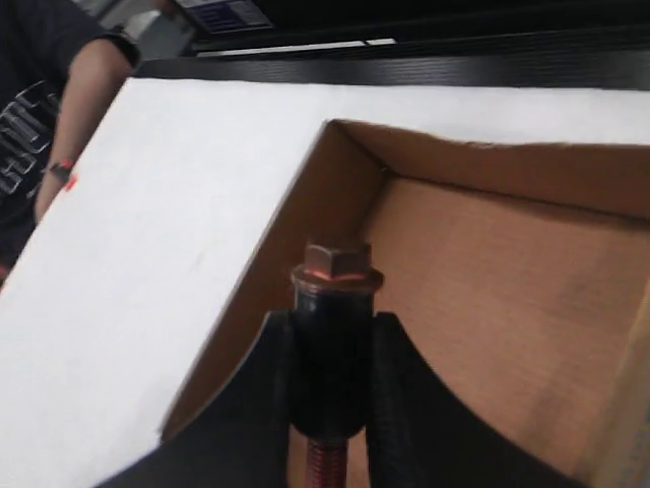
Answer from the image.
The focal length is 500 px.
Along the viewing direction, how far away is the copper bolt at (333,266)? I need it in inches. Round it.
4 inches

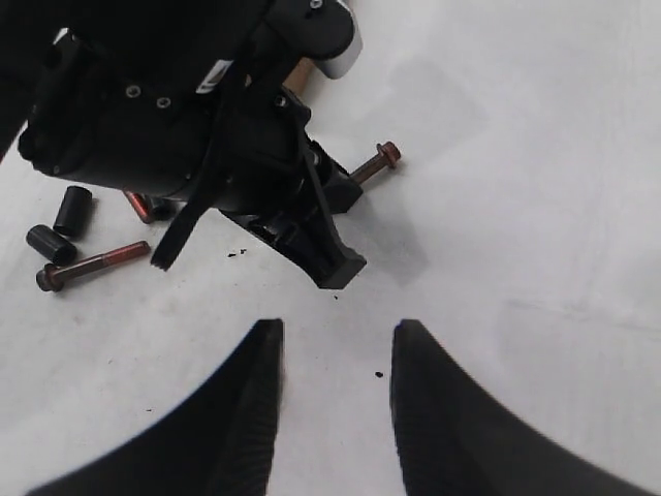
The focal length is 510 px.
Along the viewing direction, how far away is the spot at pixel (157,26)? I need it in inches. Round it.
6 inches

